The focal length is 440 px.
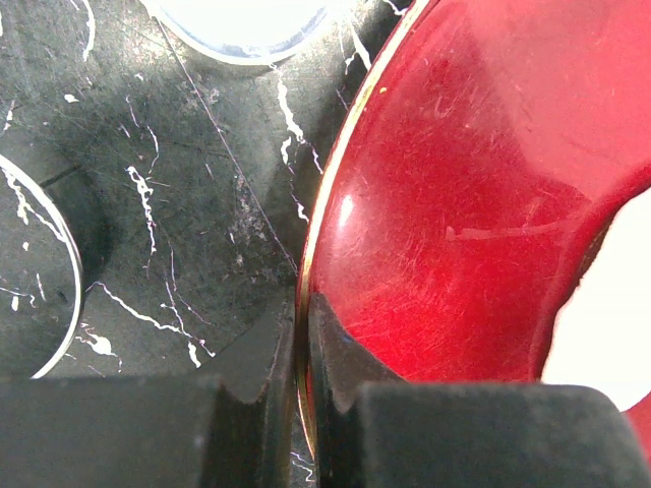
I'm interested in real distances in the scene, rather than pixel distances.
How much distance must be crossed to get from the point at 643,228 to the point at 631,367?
0.215ft

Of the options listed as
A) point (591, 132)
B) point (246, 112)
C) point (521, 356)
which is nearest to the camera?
point (246, 112)

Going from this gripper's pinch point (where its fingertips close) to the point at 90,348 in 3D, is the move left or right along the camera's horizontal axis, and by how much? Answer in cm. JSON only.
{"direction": "left", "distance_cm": 6.8}

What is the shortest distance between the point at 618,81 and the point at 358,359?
0.444 ft

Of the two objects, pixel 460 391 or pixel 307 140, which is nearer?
pixel 460 391

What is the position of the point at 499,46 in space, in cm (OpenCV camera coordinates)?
(5.3, -6.1, 13.6)

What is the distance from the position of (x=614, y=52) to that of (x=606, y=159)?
3.5 cm

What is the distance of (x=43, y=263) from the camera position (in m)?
0.127

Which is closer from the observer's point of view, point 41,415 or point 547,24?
point 41,415

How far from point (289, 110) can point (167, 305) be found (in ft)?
0.239

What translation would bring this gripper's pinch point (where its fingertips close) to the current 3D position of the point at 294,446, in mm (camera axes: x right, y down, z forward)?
(-4, 61, 23)

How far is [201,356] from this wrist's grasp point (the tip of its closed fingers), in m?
0.039

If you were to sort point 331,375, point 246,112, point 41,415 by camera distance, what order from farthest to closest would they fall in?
point 246,112 → point 331,375 → point 41,415

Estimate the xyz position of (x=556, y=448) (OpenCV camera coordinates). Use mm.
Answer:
(16, 14, 31)

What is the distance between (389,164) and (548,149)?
58 millimetres

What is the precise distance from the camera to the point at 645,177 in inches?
6.54

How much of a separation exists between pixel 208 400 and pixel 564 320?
0.583ft

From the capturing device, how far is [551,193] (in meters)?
0.159

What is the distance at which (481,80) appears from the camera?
13.9 cm

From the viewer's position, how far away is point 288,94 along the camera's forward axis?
129 mm

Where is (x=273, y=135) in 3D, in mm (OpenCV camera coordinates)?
(-16, -32, 132)

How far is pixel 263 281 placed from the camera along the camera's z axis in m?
0.146

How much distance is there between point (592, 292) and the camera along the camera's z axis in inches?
6.89

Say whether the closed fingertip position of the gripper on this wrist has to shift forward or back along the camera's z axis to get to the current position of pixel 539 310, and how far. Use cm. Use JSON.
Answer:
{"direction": "forward", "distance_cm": 2.6}

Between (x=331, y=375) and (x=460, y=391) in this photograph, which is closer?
(x=460, y=391)

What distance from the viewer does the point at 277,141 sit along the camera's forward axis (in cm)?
13.2

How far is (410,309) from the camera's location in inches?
6.30
